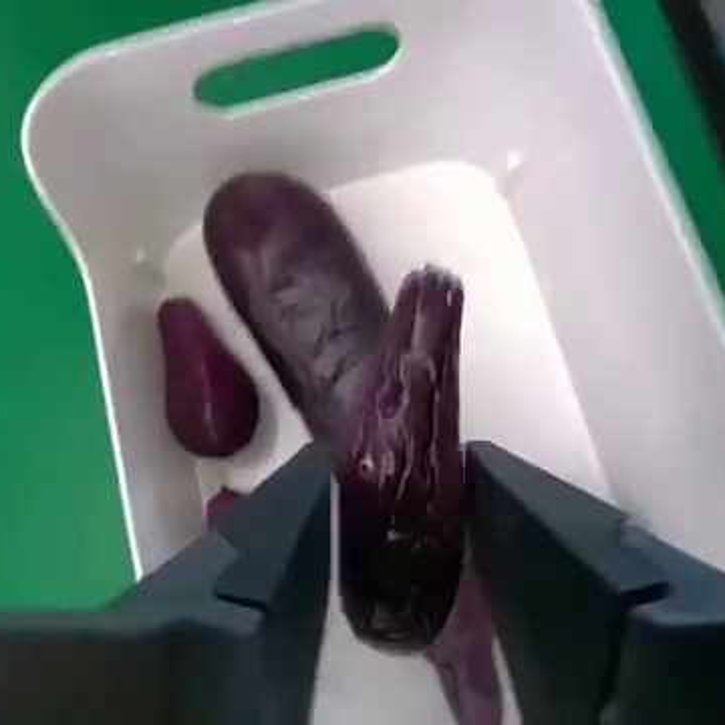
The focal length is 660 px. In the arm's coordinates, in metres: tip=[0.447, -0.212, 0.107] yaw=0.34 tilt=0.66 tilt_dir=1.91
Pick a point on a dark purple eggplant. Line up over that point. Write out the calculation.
Dark purple eggplant: pixel (405, 474)
Going straight down, the gripper lands at: (396, 483)
Offset right in the picture ~ 0.000 m
Offset up in the picture ~ -0.001 m
Picture right, in the arm's axes = (cos(yaw), sin(yaw)) = (cos(0.34), sin(0.34)) = (0.943, 0.333)
Picture up, in the arm's axes = (-sin(yaw), cos(yaw)) = (-0.333, 0.943)
Move = offset right * picture right + offset up * picture up = 0.000 * (0.943, 0.333) + (-0.001) * (-0.333, 0.943) = (0.000, -0.001) m
Goal = tip + move = (0.447, -0.212) + (0.000, -0.001) = (0.447, -0.213) m
Length of the move = sqrt(0.000**2 + (-0.001)**2) = 0.001 m
Lined up before the move (within 0.02 m)? 0.001 < 0.02, so yes
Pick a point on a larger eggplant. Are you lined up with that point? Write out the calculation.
Larger eggplant: pixel (288, 303)
Going straight down, the gripper lands at: (396, 483)
Offset right in the picture ~ -0.024 m
Offset up in the picture ~ 0.057 m
Picture right, in the arm's axes = (cos(yaw), sin(yaw)) = (cos(0.34), sin(0.34)) = (0.943, 0.333)
Picture up, in the arm's axes = (-sin(yaw), cos(yaw)) = (-0.333, 0.943)
Move = offset right * picture right + offset up * picture up = -0.024 * (0.943, 0.333) + 0.057 * (-0.333, 0.943) = (-0.042, 0.046) m
Goal = tip + move = (0.447, -0.212) + (-0.042, 0.046) = (0.405, -0.166) m
Length of the move = sqrt((-0.042)**2 + 0.046**2) = 0.062 m
Lined up (within 0.02 m)? 0.062 >= 0.02, so no
